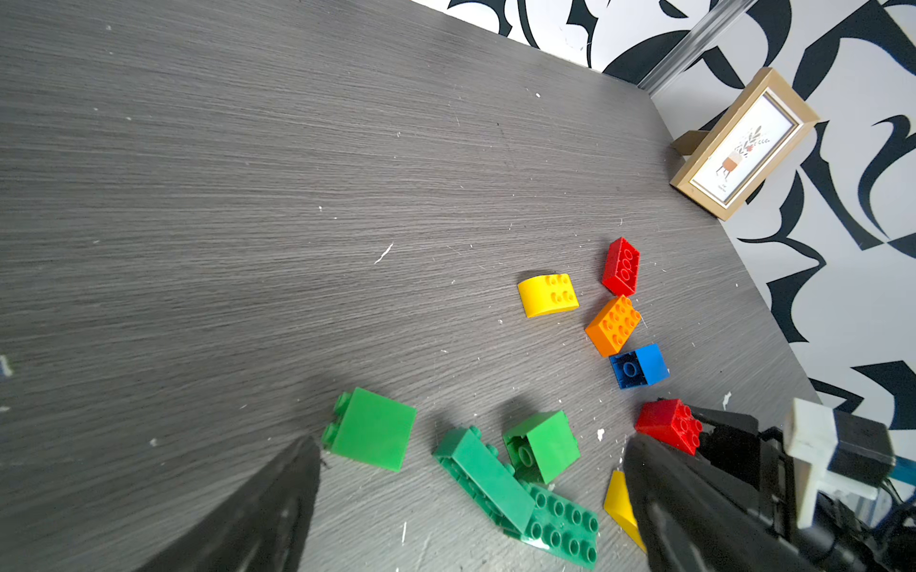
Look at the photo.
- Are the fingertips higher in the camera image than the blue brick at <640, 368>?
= no
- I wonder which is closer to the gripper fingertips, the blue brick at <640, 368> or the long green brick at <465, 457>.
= long green brick
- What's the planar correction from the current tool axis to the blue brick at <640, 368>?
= 16.6 cm right, 12.3 cm down
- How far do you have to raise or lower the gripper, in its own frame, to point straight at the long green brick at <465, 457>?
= 9.1 cm down
